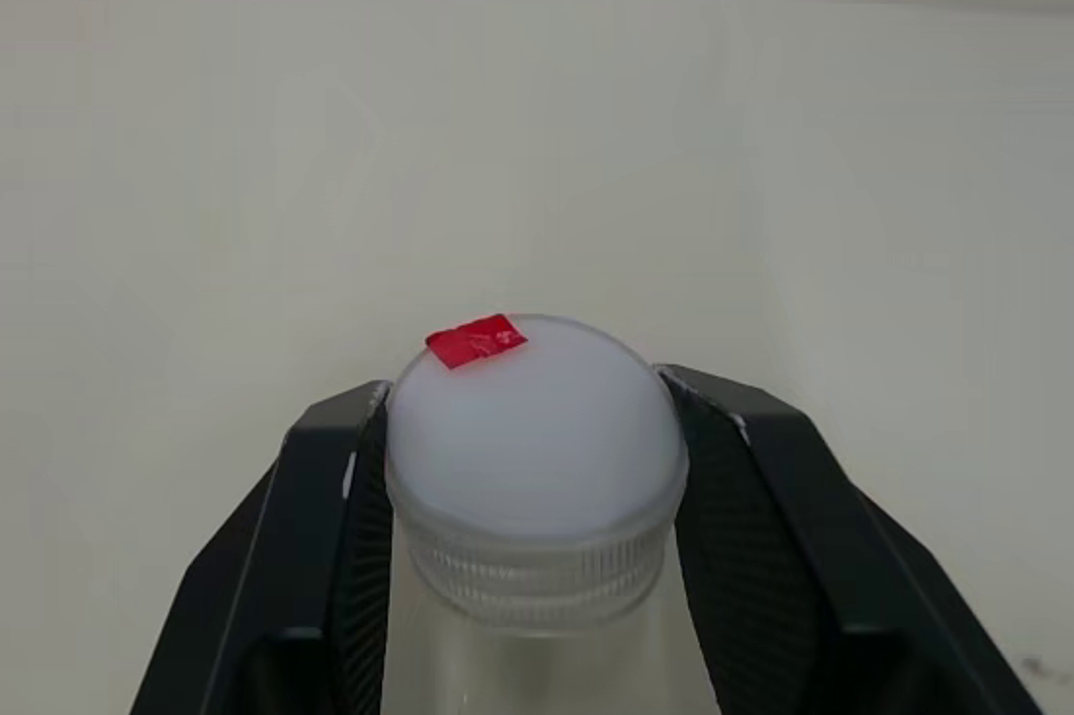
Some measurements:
Prompt: Tell me the distance between the camera and the white cap @ (x=535, y=458).
A. 17.5 centimetres
B. 3.7 centimetres
C. 38.4 centimetres
D. 8.0 centimetres
Response: D

Prompt: the white cap @ (x=535, y=458) broader than 1 centimetre
A. No
B. Yes
Response: B

